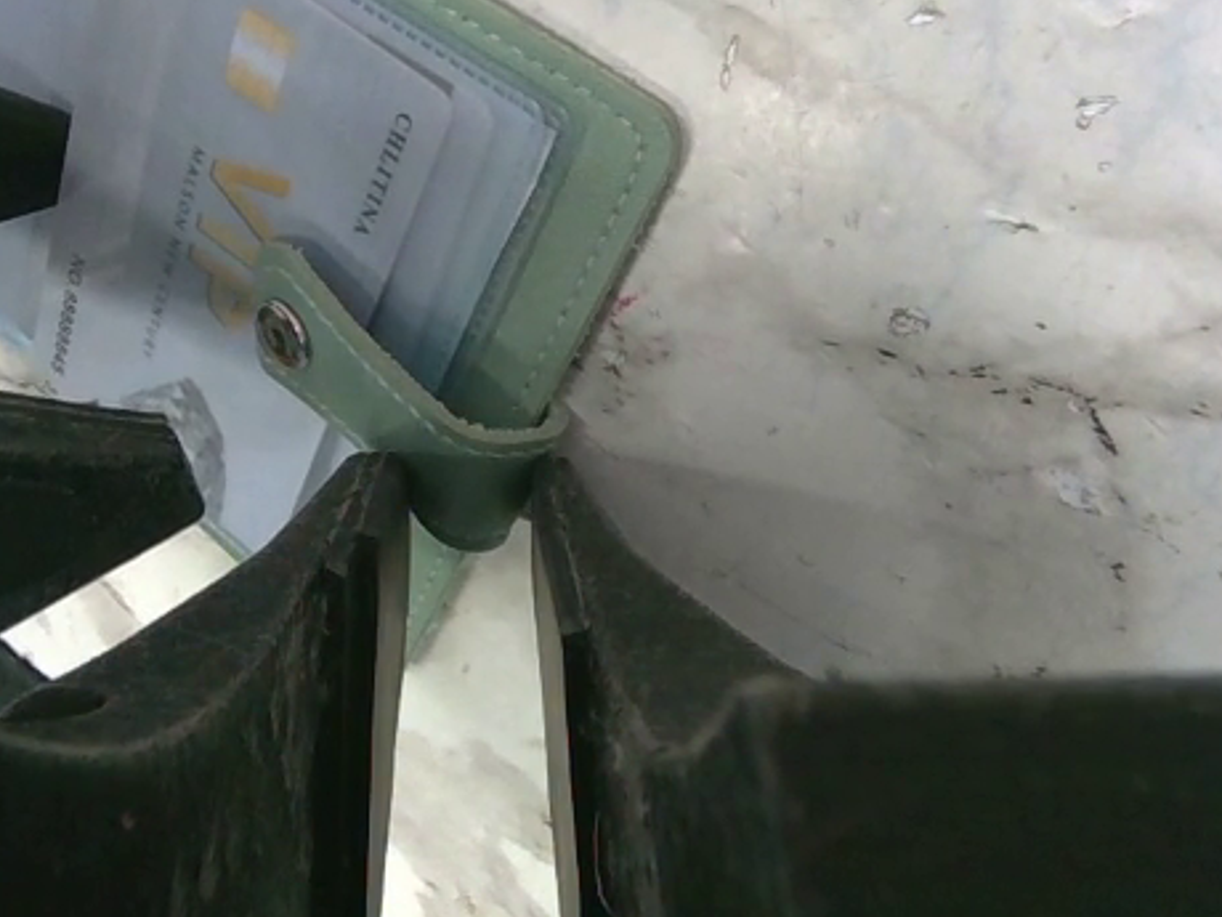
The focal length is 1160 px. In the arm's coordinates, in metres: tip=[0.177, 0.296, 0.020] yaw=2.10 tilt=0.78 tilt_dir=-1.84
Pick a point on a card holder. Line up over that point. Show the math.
Card holder: at (474, 423)
Spot straight below the gripper: (467, 482)
Offset right in the picture ~ 0.002 m
Offset up in the picture ~ 0.010 m
Picture right, in the arm's axes = (cos(yaw), sin(yaw)) = (cos(2.10), sin(2.10)) = (-0.505, 0.863)
Picture up, in the arm's axes = (-sin(yaw), cos(yaw)) = (-0.863, -0.505)
Move = offset right * picture right + offset up * picture up = 0.002 * (-0.505, 0.863) + 0.010 * (-0.863, -0.505) = (-0.010, -0.003) m
Goal = tip + move = (0.177, 0.296) + (-0.010, -0.003) = (0.167, 0.293) m
Distance to move = sqrt((-0.010)**2 + (-0.003)**2) = 0.010 m
Already lined up (within 0.02 m)? 0.010 < 0.02, so yes
